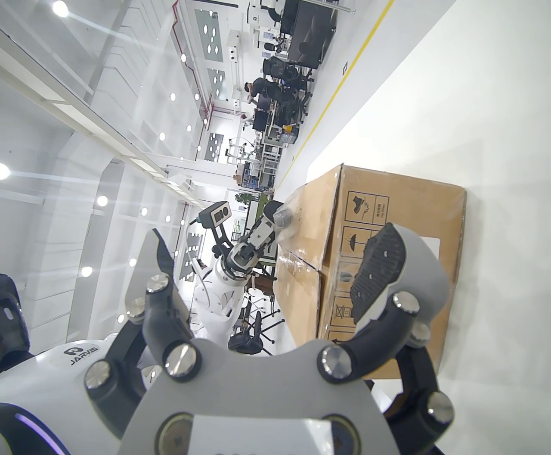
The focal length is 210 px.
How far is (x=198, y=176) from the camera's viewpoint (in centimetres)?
605.9

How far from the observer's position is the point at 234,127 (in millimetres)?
6455

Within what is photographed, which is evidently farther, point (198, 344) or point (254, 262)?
point (254, 262)

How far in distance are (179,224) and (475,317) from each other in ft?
25.63

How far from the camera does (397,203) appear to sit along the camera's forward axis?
8.77 inches

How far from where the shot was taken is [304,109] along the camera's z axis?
421.8 centimetres

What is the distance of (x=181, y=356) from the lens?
58mm

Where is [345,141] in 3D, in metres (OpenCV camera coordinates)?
(0.229, -0.244, 0.615)

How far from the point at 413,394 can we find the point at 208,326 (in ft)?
1.40

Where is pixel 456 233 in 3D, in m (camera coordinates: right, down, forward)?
(0.221, 0.014, 0.229)

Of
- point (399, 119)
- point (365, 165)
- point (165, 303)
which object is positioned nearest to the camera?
point (165, 303)

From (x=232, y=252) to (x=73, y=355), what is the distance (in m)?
0.40

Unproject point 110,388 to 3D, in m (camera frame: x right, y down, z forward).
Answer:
(-0.047, 0.050, 0.056)

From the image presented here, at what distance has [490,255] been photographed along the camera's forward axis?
0.648 feet

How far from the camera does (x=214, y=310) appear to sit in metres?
0.42

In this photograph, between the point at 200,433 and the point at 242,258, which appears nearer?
the point at 200,433

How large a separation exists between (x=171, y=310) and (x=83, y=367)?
0.52 m

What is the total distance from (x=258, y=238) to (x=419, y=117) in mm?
344

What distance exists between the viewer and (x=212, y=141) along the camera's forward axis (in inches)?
259.20

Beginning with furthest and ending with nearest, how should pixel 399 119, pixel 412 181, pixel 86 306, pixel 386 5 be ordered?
pixel 86 306
pixel 386 5
pixel 399 119
pixel 412 181

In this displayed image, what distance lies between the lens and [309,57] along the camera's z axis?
11.410ft

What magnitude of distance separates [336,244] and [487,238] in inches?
6.48

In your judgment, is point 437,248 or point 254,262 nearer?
point 437,248
